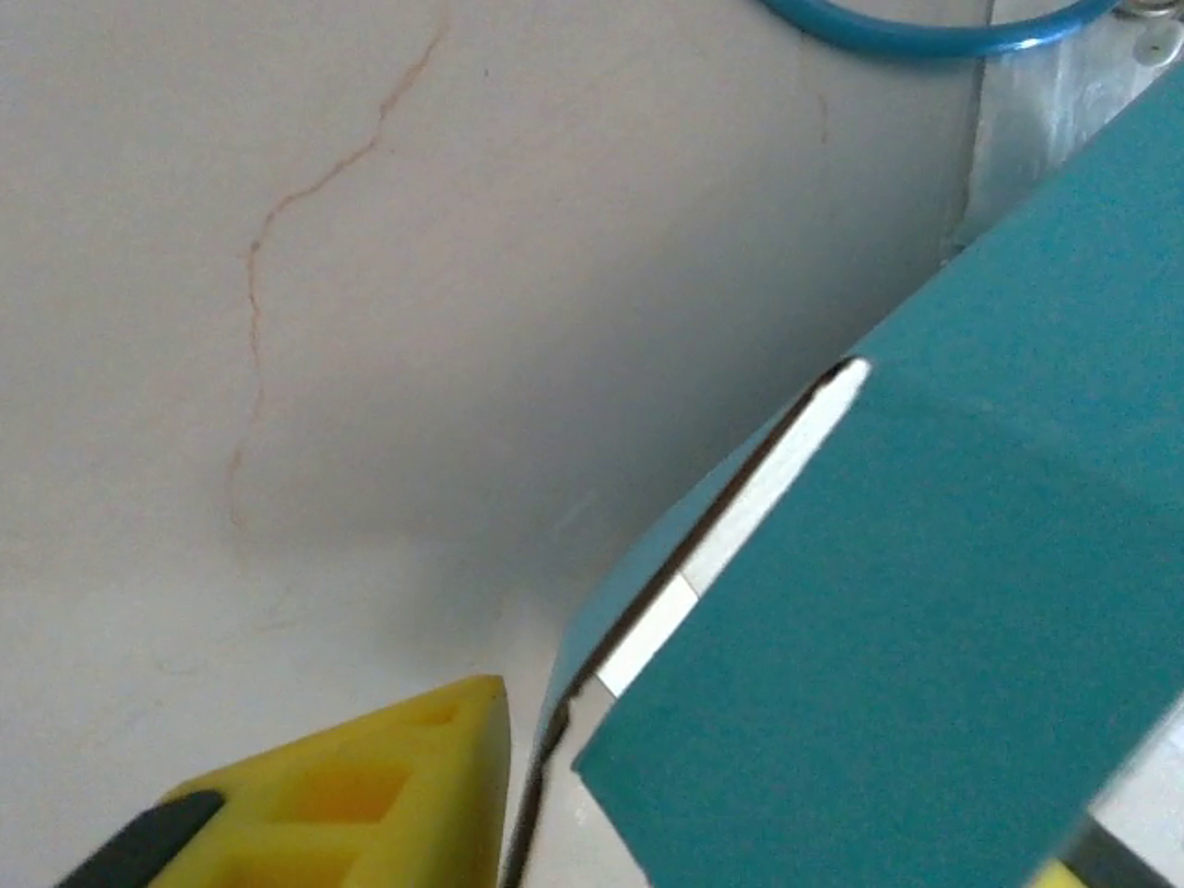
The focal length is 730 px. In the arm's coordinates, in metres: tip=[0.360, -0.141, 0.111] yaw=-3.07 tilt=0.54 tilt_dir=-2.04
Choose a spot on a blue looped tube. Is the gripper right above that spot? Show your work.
Blue looped tube: pixel (870, 36)
Spot straight below the gripper: (495, 586)
Error right in the image ≈ 0.107 m
Error up in the image ≈ 0.151 m
Image right, in the arm's axes = (cos(yaw), sin(yaw)) = (cos(-3.07), sin(-3.07)) = (-0.997, -0.072)
Image up, in the arm's axes = (-sin(yaw), cos(yaw)) = (0.072, -0.997)
Move = error right × image right + error up × image up = 0.107 × (-0.997, -0.072) + 0.151 × (0.072, -0.997) = (-0.096, -0.158) m
Goal = tip + move = (0.360, -0.141) + (-0.096, -0.158) = (0.264, -0.299) m
Distance to move = √((-0.096)² + (-0.158)²) = 0.185 m
Lined up (within 0.02 m)? 0.185 ≥ 0.02, so no
